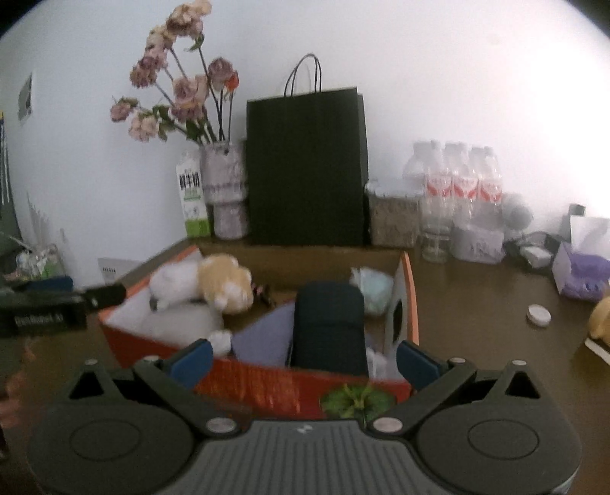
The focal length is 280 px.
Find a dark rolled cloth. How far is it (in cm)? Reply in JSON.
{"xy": [328, 328], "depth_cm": 26.4}
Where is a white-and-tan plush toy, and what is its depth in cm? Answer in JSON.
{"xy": [206, 284], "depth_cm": 32.1}
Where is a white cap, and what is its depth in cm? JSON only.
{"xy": [538, 315], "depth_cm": 30.5}
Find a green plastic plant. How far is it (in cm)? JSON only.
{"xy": [357, 400], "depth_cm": 19.3}
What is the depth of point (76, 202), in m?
1.033
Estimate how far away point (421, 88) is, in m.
0.490
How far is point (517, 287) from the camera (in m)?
0.392
